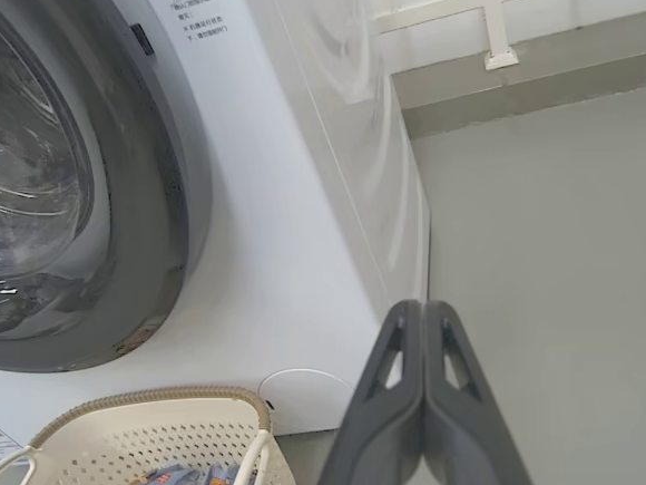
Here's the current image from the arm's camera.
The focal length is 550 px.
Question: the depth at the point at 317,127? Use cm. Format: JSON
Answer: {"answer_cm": 42.9}

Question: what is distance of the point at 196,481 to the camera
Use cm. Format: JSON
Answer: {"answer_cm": 59.0}

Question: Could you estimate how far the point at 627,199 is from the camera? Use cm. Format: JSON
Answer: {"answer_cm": 75.6}

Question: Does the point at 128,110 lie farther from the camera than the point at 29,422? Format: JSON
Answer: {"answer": false}

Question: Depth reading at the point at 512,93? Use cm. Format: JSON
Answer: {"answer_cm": 105.4}

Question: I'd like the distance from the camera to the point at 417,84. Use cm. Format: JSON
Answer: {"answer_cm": 118.9}

